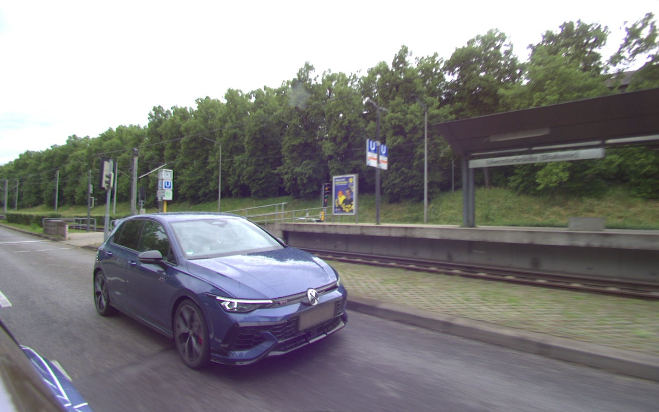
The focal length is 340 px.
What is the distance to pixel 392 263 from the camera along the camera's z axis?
1064 centimetres

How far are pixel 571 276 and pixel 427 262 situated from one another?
13.0ft

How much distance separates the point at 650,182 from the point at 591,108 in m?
22.4

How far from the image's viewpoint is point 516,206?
91.8 ft

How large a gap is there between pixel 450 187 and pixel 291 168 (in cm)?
1997

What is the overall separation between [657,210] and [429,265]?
23.1m

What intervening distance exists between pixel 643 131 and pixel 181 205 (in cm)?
5745

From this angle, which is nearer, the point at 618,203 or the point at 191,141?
the point at 618,203

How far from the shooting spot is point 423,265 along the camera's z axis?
1010 centimetres

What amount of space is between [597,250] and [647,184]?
75.9ft

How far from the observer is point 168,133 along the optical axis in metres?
59.7

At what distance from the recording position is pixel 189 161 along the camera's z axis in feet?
180

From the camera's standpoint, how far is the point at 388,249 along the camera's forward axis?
1247 cm

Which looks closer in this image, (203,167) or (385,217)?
(385,217)

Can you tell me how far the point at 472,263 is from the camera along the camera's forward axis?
1048 centimetres

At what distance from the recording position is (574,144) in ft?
35.9

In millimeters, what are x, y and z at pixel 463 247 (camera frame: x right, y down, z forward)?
(4358, 1292, 10710)

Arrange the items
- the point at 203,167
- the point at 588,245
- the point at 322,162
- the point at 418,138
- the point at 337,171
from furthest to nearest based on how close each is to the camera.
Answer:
the point at 203,167 > the point at 322,162 > the point at 337,171 > the point at 418,138 > the point at 588,245

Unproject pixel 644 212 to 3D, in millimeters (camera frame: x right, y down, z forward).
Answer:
(21619, 488, 23109)

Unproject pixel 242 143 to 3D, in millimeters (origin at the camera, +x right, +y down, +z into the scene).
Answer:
(-11877, -8686, 49684)

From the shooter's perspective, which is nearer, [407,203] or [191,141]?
[407,203]

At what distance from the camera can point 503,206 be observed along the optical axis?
2835 cm

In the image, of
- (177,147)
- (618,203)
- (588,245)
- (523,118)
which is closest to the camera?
(588,245)
